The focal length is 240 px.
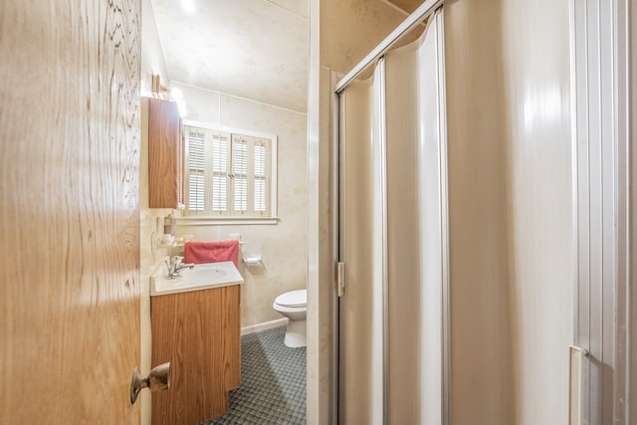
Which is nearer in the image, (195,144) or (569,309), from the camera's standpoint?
(569,309)

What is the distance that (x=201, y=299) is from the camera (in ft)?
4.64

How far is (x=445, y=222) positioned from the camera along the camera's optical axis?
0.65 m

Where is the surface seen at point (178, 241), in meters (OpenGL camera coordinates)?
(-1.24, -0.26, -2.10)

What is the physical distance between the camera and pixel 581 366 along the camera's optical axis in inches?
15.1

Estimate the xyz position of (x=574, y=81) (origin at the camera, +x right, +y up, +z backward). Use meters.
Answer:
(0.44, 0.23, -0.41)

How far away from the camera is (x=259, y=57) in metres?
1.80

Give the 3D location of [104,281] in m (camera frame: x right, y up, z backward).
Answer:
(-0.34, -0.11, -0.38)

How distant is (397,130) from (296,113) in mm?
2154

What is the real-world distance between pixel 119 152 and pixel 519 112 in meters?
0.85

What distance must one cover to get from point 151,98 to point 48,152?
1392 mm

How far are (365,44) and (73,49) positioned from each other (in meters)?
1.22

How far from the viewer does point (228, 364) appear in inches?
58.4

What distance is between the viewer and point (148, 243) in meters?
1.32

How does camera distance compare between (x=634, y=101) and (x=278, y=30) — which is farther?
(x=278, y=30)

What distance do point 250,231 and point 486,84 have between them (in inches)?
89.9

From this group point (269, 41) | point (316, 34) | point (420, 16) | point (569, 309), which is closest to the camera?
point (569, 309)

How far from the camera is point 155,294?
4.24 ft

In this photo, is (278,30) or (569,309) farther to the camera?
(278,30)

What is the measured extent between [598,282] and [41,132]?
758 mm

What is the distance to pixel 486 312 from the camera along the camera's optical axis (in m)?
0.59

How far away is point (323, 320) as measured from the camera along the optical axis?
3.36 ft

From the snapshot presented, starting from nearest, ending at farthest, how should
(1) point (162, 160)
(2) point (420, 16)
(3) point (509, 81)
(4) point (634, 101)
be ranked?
(4) point (634, 101), (3) point (509, 81), (2) point (420, 16), (1) point (162, 160)
